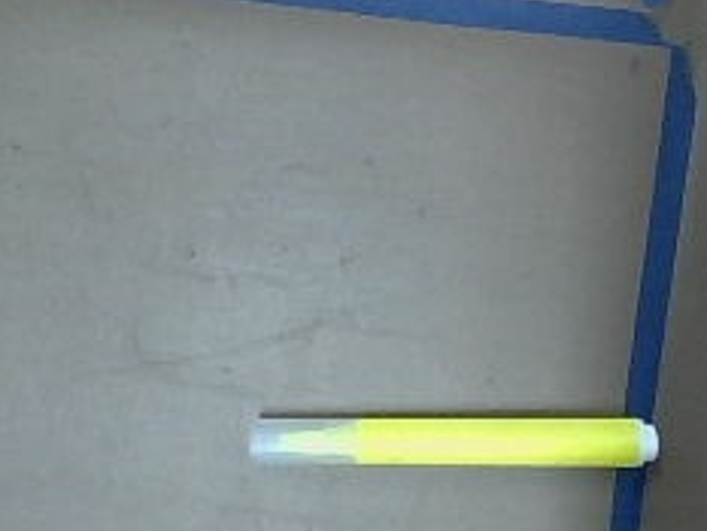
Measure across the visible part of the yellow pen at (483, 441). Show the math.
Actual size ≈ 13.5 cm
Endpoints: (250, 441), (656, 441)
Size in pixels = 656 - 250 = 406 px
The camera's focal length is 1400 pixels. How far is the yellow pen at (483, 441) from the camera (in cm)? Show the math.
Distance from the camera = focal length · actual size / size in pixels = 1400 · 13.5 / 406 = 46.6 cm
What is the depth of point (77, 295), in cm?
45.9
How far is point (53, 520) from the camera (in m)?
0.477
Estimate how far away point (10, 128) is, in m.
0.447
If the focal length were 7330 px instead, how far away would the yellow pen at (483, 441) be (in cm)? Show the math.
Distance from the camera = focal length · actual size / size in pixels = 7330 · 13.5 / 406 = 243.7 cm
